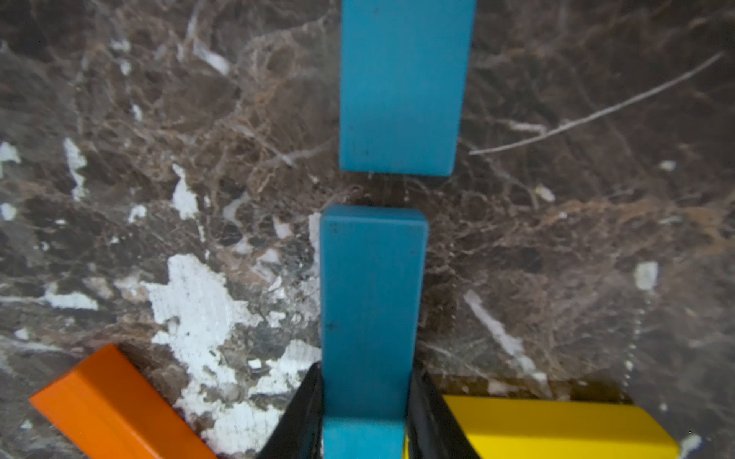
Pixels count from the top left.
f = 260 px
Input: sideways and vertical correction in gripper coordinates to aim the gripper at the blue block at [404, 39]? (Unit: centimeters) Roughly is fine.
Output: 1 centimeter to the right; 10 centimeters up
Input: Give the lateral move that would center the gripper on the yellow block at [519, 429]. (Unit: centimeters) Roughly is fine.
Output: 5 centimeters to the right
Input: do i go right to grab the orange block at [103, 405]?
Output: No
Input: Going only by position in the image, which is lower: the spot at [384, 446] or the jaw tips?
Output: The spot at [384, 446]
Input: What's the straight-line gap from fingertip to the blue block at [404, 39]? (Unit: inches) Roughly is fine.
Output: Approximately 4 inches
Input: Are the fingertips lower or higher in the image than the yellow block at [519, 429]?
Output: Higher
